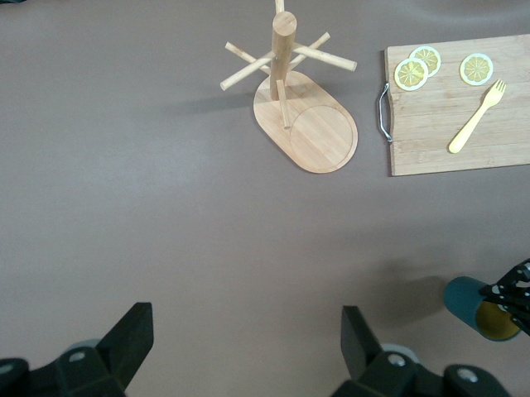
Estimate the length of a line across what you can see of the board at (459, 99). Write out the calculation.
True size ≈ 23.7 cm
Edges: (455, 41), (466, 169)
Size in pixels = √((466 - 455)² + (169 - 41)²) = 128 px
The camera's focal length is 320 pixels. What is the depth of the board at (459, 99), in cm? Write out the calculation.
Depth = focal length · true size / size in pixels = 320 · 23.7 / 128 = 59.2 cm
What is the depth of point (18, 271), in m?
0.632
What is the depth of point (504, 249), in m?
0.635
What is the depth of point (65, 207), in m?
0.623
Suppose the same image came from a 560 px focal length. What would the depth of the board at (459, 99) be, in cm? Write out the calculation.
Depth = focal length · true size / size in pixels = 560 · 23.7 / 128 = 103.7 cm
